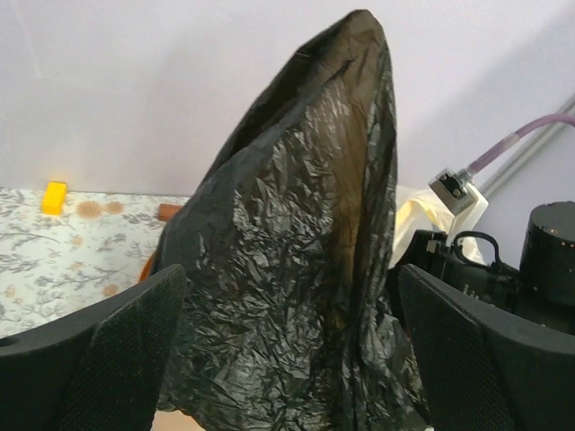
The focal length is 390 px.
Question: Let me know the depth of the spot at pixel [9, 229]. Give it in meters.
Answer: Its depth is about 0.607 meters.

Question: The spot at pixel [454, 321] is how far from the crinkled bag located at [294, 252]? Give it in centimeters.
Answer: I'd say 14.4 centimeters.

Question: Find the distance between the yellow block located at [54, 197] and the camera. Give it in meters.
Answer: Looks like 0.644 meters.

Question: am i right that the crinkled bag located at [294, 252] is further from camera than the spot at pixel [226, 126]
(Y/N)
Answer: N

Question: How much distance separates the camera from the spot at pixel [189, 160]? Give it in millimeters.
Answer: Maybe 685 millimeters.

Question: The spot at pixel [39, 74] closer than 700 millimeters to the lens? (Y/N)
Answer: Y

